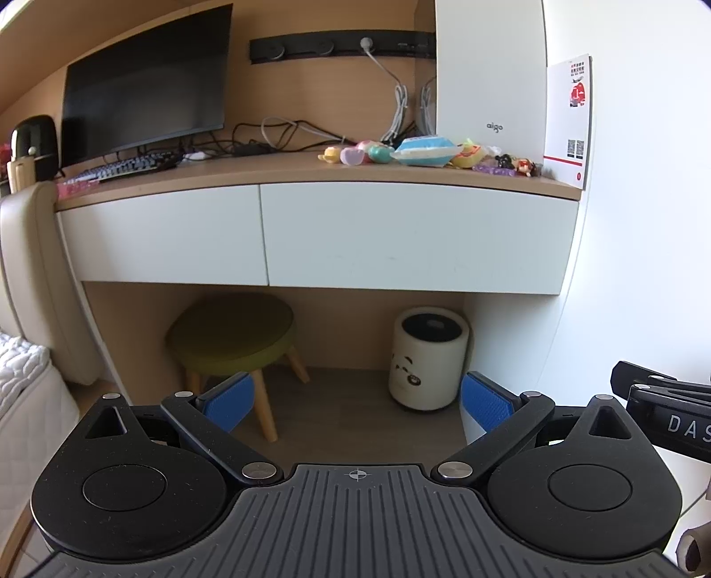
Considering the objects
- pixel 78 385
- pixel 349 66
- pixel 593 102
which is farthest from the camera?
pixel 349 66

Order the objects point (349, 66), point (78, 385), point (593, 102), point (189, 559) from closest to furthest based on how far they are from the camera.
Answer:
point (189, 559) < point (593, 102) < point (78, 385) < point (349, 66)

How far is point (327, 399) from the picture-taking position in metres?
1.129

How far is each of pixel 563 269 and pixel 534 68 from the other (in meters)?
0.354

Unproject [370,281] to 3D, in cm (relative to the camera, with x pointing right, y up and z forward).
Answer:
(2.3, 2.2, 48.4)

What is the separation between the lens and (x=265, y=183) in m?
0.424

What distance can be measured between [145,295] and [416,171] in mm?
779

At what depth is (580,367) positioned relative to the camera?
0.403m

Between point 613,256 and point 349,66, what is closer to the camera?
point 613,256

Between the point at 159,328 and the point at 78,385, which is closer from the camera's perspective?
the point at 78,385

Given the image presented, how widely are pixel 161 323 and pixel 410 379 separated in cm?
77.5

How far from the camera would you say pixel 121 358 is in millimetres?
680

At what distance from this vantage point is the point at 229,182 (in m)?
0.422

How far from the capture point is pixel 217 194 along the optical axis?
1.408ft

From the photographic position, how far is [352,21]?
2.355ft

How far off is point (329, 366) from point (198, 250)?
2.813 ft

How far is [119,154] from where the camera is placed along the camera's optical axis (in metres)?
0.818

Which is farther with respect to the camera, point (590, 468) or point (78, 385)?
point (78, 385)

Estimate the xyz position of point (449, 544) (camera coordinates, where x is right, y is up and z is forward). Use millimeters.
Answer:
(15, -40, 41)

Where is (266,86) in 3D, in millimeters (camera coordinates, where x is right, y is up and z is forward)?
(-258, 613, 817)

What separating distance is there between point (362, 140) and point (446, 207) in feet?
1.842

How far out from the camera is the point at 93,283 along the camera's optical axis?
22.75 inches

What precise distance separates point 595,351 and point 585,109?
0.343 meters
